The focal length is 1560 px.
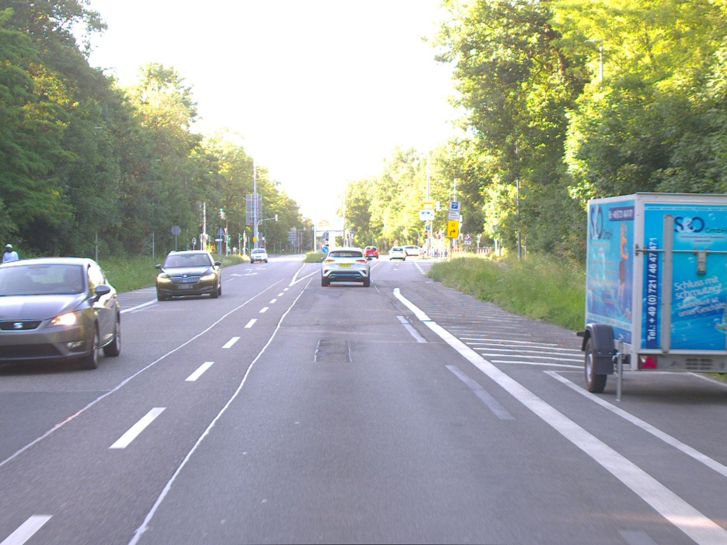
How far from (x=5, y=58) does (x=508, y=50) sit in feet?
71.7

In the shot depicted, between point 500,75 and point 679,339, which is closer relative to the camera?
point 679,339

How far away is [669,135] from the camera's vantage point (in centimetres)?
4357

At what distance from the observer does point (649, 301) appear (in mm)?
15415

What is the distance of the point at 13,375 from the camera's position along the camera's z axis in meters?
19.0

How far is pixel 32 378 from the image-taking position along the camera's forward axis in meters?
18.5

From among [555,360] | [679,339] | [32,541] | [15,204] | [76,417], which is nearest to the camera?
[32,541]

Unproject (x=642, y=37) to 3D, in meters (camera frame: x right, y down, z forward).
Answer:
(9.34, -7.83, 52.03)

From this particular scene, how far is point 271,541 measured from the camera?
26.3 feet

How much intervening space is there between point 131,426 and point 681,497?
5.20m

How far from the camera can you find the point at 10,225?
66.1 meters

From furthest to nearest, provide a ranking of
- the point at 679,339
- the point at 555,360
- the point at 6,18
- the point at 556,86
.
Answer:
1. the point at 556,86
2. the point at 6,18
3. the point at 555,360
4. the point at 679,339

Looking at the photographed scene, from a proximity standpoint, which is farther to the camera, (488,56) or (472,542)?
(488,56)

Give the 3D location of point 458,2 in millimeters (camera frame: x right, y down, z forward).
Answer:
(4380, -12305, 71455)

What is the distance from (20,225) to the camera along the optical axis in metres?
66.8

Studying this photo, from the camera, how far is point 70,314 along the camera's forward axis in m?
19.8

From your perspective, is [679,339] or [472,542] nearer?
[472,542]

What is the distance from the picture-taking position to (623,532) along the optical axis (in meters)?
8.38

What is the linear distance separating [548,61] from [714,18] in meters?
17.4

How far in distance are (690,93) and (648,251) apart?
27.8 m

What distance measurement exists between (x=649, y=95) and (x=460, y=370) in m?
27.1

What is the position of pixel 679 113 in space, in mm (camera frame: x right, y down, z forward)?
(8185, -4090, 40341)

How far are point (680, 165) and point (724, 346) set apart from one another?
93.6ft
